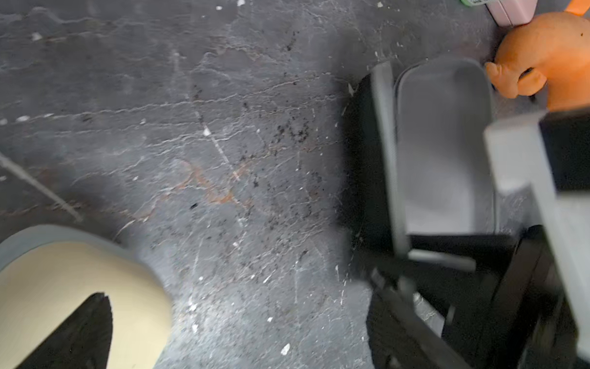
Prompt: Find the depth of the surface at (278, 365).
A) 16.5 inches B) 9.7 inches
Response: B

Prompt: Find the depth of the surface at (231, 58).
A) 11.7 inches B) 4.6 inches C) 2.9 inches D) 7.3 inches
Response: D

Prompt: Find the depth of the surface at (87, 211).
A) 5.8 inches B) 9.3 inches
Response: A

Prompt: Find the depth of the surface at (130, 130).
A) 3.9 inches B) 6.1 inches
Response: B

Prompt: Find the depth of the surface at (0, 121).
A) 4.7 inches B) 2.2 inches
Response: A

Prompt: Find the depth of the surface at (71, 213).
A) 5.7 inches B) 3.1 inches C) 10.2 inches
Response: A

